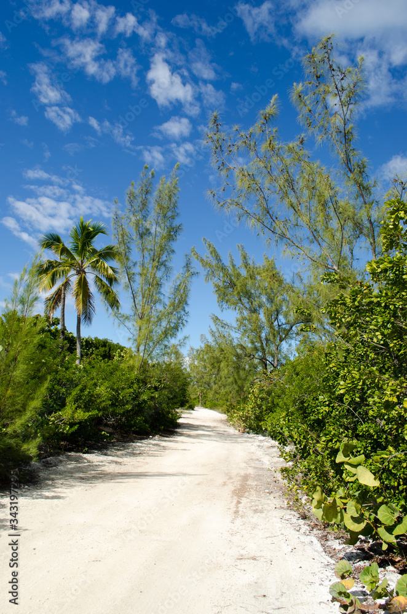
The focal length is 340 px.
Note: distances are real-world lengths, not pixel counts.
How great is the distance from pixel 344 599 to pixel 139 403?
394 inches

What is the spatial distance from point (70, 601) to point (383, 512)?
2.45m

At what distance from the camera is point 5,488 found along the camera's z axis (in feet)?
16.4

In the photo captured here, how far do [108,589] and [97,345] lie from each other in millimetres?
16452

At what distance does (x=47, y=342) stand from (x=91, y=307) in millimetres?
9168

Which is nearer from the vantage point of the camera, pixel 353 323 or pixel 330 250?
pixel 353 323

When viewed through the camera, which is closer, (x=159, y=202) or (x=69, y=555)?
(x=69, y=555)

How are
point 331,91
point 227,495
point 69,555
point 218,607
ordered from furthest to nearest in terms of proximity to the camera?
point 331,91
point 227,495
point 69,555
point 218,607

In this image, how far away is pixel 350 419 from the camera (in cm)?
367

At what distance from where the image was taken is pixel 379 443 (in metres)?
3.27

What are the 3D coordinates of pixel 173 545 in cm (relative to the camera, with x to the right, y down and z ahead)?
(-30, 243, 347)

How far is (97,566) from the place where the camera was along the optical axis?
296cm

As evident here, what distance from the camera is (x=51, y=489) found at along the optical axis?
523 centimetres

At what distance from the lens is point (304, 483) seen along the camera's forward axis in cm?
445

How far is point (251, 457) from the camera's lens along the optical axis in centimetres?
974

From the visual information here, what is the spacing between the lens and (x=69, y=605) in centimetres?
242

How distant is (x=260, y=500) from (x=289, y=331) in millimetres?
11746

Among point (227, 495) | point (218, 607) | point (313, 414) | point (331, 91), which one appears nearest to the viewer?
point (218, 607)

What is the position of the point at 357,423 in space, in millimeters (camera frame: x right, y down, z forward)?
(1644, 1250, 3641)

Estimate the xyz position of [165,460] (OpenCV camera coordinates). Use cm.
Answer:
(-94, 378, 838)

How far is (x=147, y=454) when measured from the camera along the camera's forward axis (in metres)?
9.20

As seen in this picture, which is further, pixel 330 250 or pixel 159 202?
pixel 159 202

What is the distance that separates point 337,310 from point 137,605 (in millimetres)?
3003
